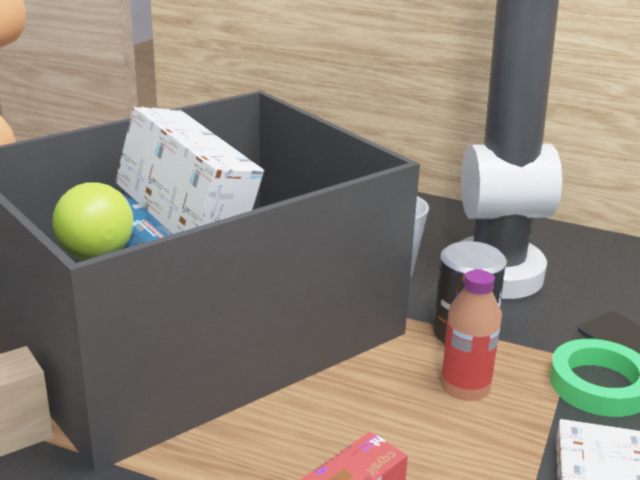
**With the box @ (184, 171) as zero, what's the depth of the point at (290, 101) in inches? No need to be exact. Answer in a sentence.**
The difference in camera distance, the point at (290, 101) minus the box @ (184, 171), is 21 inches.

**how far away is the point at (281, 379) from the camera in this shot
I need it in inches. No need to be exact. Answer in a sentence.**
From the lens, the point at (281, 379) is about 37 inches away.

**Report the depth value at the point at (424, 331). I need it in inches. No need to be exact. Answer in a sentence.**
Looking through the camera, the point at (424, 331) is about 42 inches away.

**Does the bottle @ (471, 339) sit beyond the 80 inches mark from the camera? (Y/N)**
N

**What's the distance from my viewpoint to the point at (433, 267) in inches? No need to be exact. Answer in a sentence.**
From the lens, the point at (433, 267) is about 47 inches away.

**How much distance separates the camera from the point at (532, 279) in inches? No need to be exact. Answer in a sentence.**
The point at (532, 279) appears at a camera distance of 44 inches.

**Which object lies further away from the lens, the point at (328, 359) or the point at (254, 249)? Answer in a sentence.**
Seen from the camera, of the point at (328, 359) and the point at (254, 249) the further one is the point at (328, 359).

